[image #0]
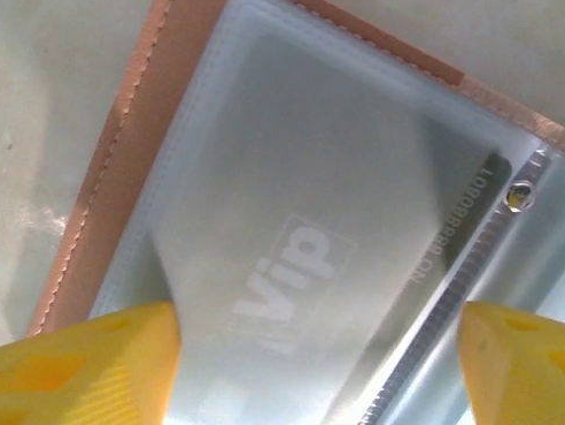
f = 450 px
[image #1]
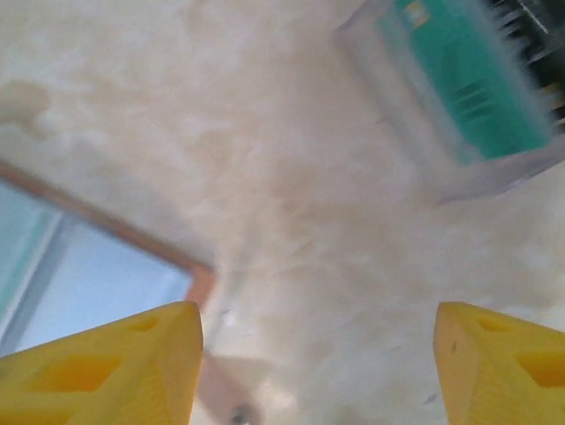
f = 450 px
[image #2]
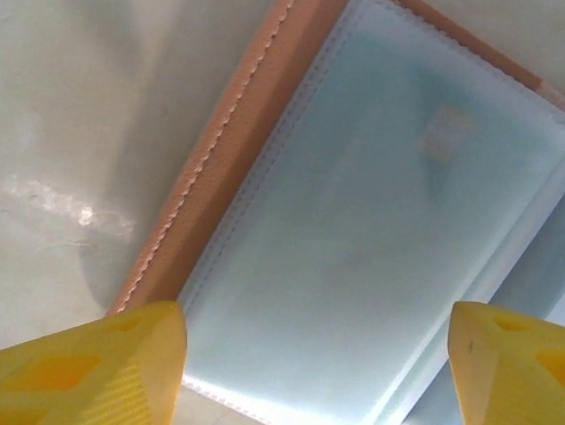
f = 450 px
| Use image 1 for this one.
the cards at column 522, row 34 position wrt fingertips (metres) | 0.09 to the right; 0.03 up; 0.13 forward |
